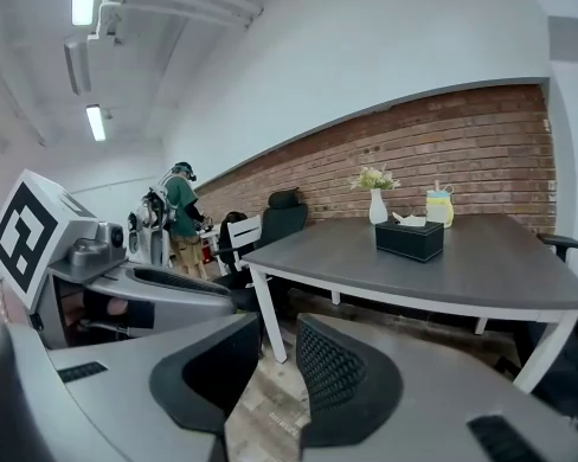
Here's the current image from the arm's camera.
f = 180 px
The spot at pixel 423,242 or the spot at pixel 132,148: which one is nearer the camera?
That would be the spot at pixel 423,242.
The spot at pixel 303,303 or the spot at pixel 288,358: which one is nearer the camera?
That would be the spot at pixel 288,358.
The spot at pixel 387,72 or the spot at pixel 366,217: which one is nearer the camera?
That would be the spot at pixel 387,72.
